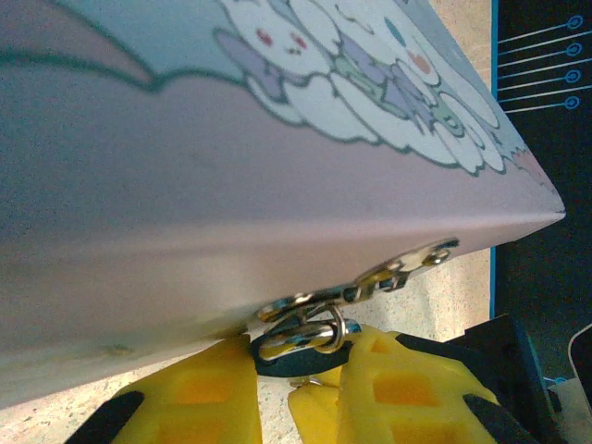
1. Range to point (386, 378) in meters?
~0.07 m
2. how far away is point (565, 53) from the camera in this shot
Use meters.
~0.52 m
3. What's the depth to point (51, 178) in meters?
~0.03 m
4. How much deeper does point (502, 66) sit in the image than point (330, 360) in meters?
~0.50 m
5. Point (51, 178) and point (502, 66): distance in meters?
~0.70 m
